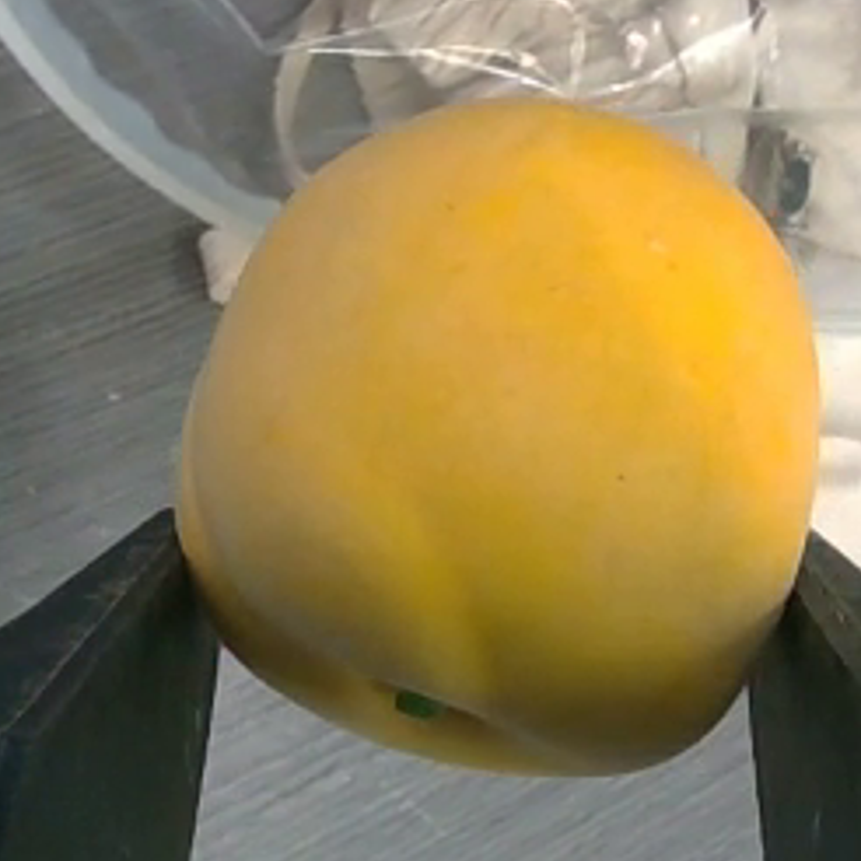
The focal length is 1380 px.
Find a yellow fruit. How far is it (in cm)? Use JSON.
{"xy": [502, 439], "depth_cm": 11.1}
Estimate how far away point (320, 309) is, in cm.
11.5
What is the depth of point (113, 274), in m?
0.265
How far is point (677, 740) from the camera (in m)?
0.121
